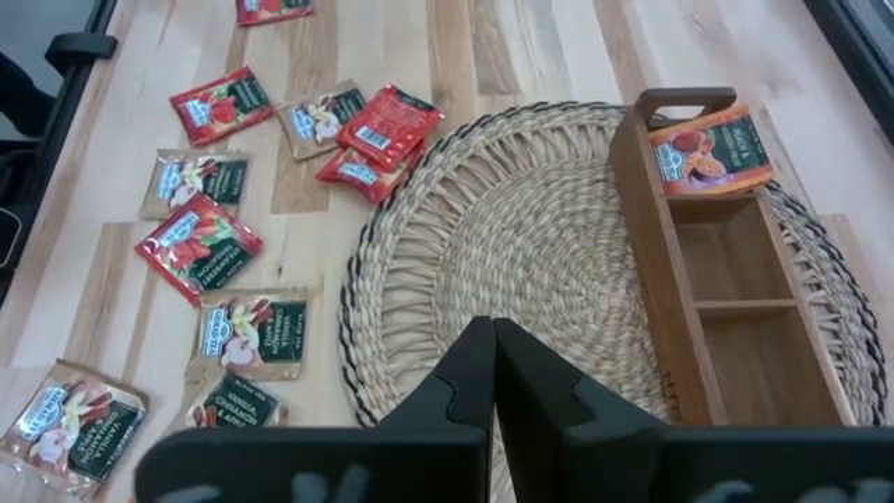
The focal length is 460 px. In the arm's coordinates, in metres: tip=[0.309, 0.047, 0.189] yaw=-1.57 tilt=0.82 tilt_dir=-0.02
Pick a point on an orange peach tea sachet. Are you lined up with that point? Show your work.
Orange peach tea sachet: at (708, 148)
Where the gripper would land if lowered straight down: (460, 423)
Offset right in the image ~ 0.174 m
Offset up in the image ~ 0.177 m
Image right, in the arm's axes = (cos(yaw), sin(yaw)) = (cos(-1.57), sin(-1.57)) = (0.001, -1.000)
Image up, in the arm's axes = (-sin(yaw), cos(yaw)) = (1.000, 0.001)
Move = offset right * image right + offset up * image up = 0.174 * (0.001, -1.000) + 0.177 * (1.000, 0.001) = (0.177, -0.174) m
Goal = tip + move = (0.309, 0.047) + (0.177, -0.174) = (0.486, -0.127) m
Length of the move = sqrt(0.177**2 + (-0.174)**2) = 0.248 m
Lined up (within 0.02 m)? 0.248 >= 0.02, so no
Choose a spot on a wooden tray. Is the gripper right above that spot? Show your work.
Wooden tray: at (741, 351)
Where the gripper would land if lowered straight down: (460, 423)
Offset right in the image ~ 0.186 m
Offset up in the image ~ 0.044 m
Image right, in the arm's axes = (cos(yaw), sin(yaw)) = (cos(-1.57), sin(-1.57)) = (0.001, -1.000)
Image up, in the arm's axes = (-sin(yaw), cos(yaw)) = (1.000, 0.001)
Move = offset right * image right + offset up * image up = 0.186 * (0.001, -1.000) + 0.044 * (1.000, 0.001) = (0.044, -0.186) m
Goal = tip + move = (0.309, 0.047) + (0.044, -0.186) = (0.353, -0.139) m
Length of the move = sqrt(0.044**2 + (-0.186)**2) = 0.191 m
Lined up (within 0.02 m)? 0.191 >= 0.02, so no
